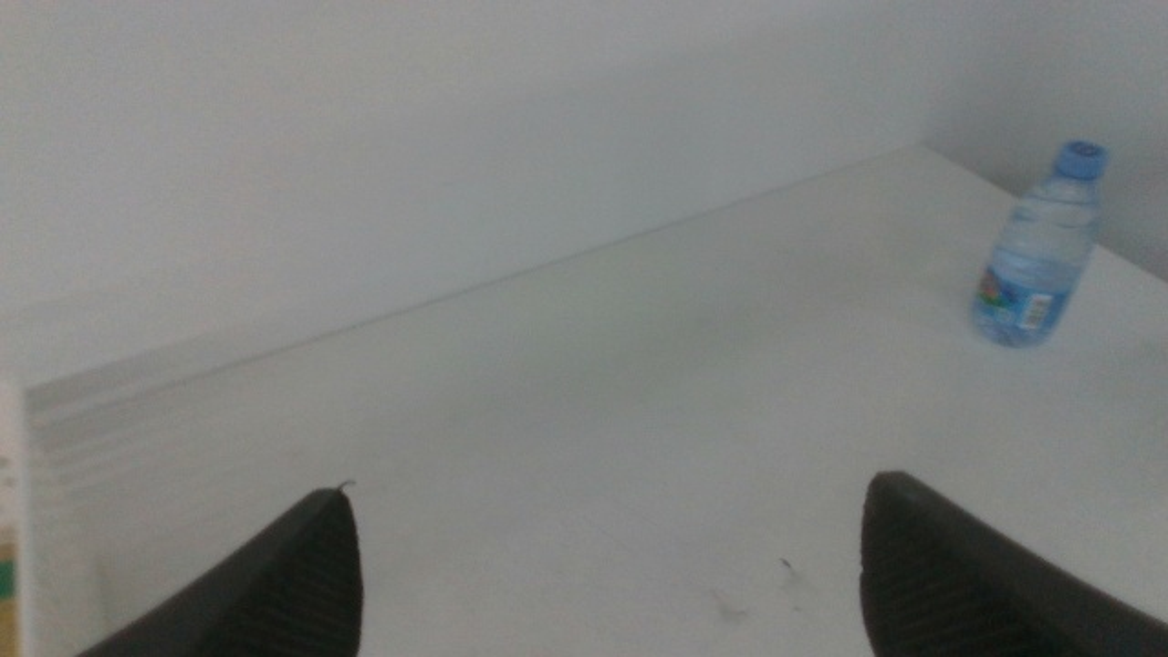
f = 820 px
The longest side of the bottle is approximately 16 centimetres.
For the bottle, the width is 6 centimetres.
